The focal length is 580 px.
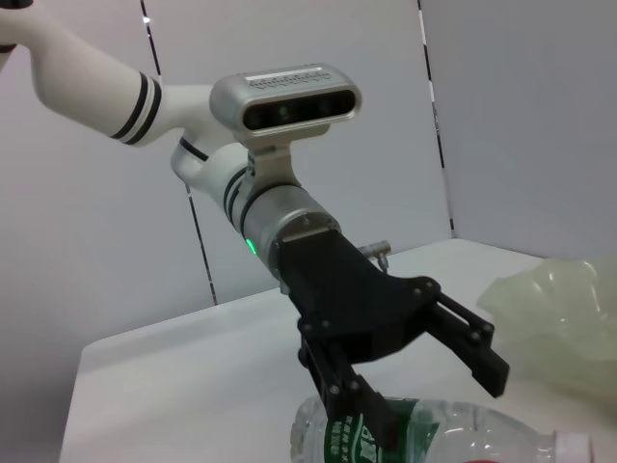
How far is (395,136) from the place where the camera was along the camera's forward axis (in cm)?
91.8

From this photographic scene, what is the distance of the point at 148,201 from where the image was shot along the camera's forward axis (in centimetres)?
84.8

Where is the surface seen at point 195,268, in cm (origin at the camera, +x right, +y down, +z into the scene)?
(-18.1, 5.4, 88.1)

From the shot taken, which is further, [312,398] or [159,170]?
[159,170]

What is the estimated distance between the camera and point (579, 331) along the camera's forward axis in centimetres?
53.0

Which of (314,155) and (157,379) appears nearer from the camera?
(157,379)

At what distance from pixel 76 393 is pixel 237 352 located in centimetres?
17.8

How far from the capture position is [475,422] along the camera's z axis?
1.112 ft

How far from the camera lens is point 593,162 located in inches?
25.82

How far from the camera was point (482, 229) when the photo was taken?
892mm

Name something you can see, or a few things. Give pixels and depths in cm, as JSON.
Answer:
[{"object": "bottle", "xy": [434, 439], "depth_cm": 33.2}]

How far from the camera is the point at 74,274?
32.84 inches

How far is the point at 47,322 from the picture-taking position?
831 mm

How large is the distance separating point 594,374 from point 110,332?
660mm

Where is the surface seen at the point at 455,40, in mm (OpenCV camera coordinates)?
(198, -271, 828)

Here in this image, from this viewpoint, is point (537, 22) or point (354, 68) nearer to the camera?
point (537, 22)

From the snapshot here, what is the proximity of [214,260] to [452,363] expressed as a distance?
45.5 centimetres

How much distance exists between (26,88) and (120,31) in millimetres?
145
